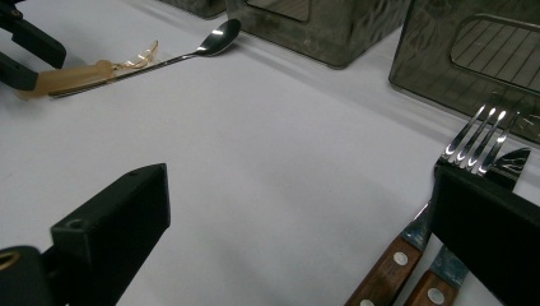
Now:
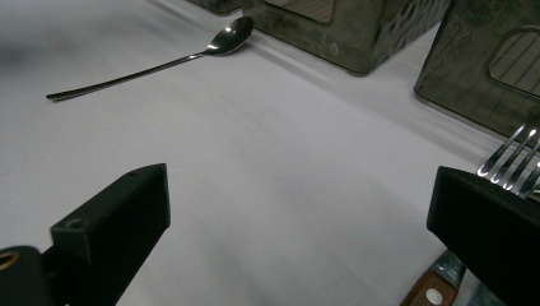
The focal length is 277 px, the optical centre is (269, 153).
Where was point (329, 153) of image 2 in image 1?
[310, 140]
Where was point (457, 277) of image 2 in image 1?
[423, 241]
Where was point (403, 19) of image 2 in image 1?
[376, 13]
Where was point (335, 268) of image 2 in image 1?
[315, 240]
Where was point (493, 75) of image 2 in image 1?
[456, 61]
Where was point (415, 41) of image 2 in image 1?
[392, 33]
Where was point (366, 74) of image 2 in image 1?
[344, 67]
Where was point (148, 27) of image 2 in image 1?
[139, 33]
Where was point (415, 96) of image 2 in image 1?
[390, 84]
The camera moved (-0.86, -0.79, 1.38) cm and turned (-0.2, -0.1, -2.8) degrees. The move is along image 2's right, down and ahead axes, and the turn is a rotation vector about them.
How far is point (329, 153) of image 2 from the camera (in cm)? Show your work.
In image 1: (310, 140)
Lens distortion: small
Without the rotation = (310, 140) rotated by (0.2, 0.1, 2.8) degrees = (311, 141)
Parallax in x = 311 − 329 = -18 px
Pixels from centre = 311 − 269 = 42 px
Depth = (focal length × move right − pixels from centre × move ahead) / parallax = (277 × (-0.86) − 42 × 1.38) / (-18) = (-238.22 − 57.96) / (-18) = -296.18 / (-18) = 16.5 cm
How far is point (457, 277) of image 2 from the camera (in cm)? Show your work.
In image 1: (423, 241)
Lens distortion: small
Without the rotation = (423, 241) rotated by (0.2, 0.1, 2.8) degrees = (419, 247)
Parallax in x = 419 − 457 = -38 px
Pixels from centre = 419 − 269 = 150 px
Depth = (focal length × move right − pixels from centre × move ahead) / parallax = (277 × (-0.86) − 150 × 1.38) / (-38) = (-238.22 − 207) / (-38) = -445.22 / (-38) = 11.7 cm
